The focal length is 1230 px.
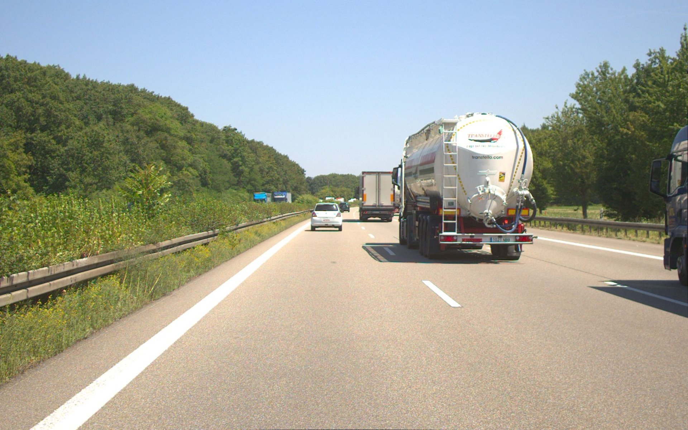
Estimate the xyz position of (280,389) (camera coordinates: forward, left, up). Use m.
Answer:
(9.89, 0.49, -1.43)

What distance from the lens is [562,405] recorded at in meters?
9.24

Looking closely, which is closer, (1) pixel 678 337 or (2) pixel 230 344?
(2) pixel 230 344

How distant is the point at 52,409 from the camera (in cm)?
890

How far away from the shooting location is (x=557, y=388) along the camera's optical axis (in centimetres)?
1001

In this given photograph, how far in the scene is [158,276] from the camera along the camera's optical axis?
21.0m

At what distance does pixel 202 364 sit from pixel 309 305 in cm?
658

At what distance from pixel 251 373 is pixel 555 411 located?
9.88 feet

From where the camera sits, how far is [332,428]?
824cm

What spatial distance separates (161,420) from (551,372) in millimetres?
4029

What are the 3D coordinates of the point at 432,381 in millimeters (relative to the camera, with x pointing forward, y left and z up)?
(10492, -776, -1452)

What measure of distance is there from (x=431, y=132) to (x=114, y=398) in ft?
91.2

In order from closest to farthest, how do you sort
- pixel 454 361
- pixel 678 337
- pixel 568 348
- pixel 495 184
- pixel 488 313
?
pixel 454 361
pixel 568 348
pixel 678 337
pixel 488 313
pixel 495 184

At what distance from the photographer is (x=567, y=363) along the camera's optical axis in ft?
38.0

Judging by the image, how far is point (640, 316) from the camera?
16.5 meters

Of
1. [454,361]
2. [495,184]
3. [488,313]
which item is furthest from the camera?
[495,184]

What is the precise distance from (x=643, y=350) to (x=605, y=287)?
30.1ft

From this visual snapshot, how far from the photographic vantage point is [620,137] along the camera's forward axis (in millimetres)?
78335

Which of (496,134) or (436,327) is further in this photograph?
(496,134)

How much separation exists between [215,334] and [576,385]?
502 cm

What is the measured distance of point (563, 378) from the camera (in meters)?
10.6

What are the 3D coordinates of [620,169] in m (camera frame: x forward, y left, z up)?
(77.33, -17.59, 2.55)

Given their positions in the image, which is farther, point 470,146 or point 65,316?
point 470,146
